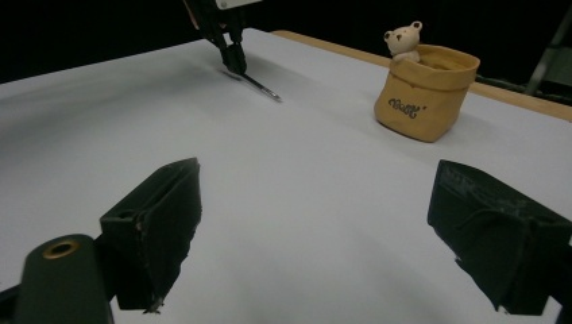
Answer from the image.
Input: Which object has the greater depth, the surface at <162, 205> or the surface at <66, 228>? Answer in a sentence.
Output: Of the surface at <162, 205> and the surface at <66, 228>, the one sitting further away is the surface at <66, 228>.
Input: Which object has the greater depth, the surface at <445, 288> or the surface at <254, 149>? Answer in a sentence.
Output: Of the surface at <445, 288> and the surface at <254, 149>, the one sitting further away is the surface at <254, 149>.
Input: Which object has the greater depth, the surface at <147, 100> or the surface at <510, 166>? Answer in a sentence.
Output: Of the surface at <147, 100> and the surface at <510, 166>, the one sitting further away is the surface at <147, 100>.
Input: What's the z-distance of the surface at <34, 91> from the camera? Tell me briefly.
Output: The depth at the surface at <34, 91> is 426 mm.
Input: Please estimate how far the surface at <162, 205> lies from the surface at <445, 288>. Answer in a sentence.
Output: The real-world distance between the surface at <162, 205> and the surface at <445, 288> is approximately 180 mm.
